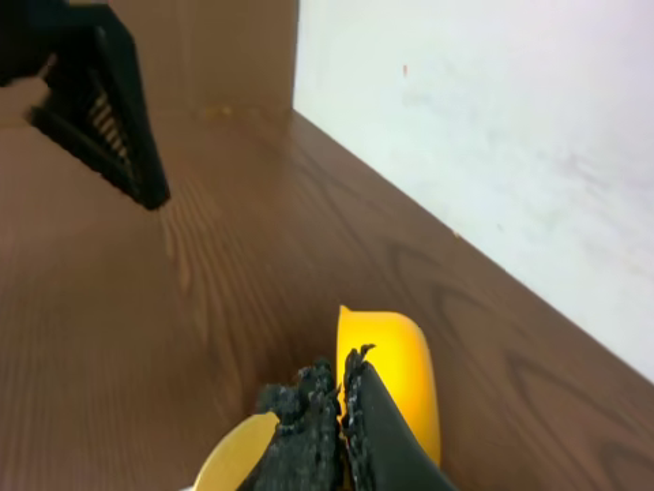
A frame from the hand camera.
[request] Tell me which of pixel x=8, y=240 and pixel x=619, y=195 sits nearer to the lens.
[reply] Pixel x=619, y=195.
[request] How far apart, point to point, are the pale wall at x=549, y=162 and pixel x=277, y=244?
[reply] 30.8cm.
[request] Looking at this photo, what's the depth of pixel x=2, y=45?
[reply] 15.9cm.
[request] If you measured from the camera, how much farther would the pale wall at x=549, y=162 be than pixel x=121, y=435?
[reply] 14.0cm.
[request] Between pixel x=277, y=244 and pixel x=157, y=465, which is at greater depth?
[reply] Pixel x=277, y=244.
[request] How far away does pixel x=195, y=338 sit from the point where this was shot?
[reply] 39.1cm.
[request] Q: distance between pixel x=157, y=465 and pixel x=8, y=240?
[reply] 33.6cm.
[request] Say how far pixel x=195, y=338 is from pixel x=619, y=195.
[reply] 40.1cm.
